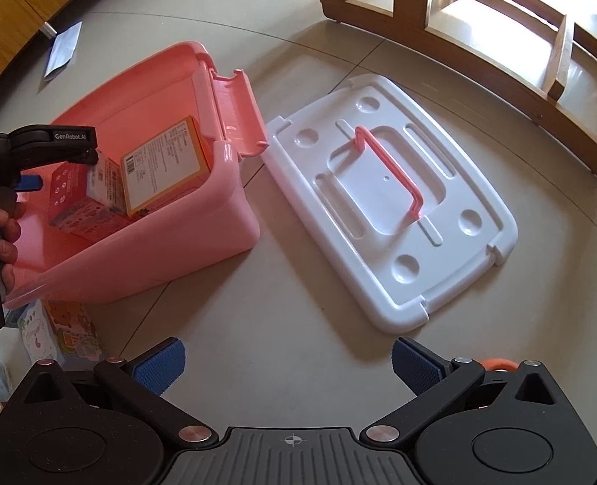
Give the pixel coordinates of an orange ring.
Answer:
(502, 364)

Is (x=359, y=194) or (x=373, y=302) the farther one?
(x=359, y=194)

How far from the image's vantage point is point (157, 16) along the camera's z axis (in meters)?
0.555

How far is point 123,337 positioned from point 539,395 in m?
0.401

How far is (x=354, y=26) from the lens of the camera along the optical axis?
16.45 inches

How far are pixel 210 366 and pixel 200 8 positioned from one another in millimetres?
685

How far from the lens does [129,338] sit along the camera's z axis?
335 millimetres

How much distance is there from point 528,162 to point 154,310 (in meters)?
0.498

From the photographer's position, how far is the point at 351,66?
0.400 metres

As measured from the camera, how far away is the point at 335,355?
0.972 feet

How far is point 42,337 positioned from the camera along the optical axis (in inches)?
10.56

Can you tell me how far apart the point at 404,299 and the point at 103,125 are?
1.184 ft

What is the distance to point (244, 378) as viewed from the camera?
0.303 metres

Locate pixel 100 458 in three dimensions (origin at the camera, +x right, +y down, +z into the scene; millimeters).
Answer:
(-36, 39, 40)

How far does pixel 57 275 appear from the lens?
190mm

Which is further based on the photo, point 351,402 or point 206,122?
point 351,402

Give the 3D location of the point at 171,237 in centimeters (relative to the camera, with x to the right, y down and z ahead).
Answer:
(-9.7, -0.5, 23.3)
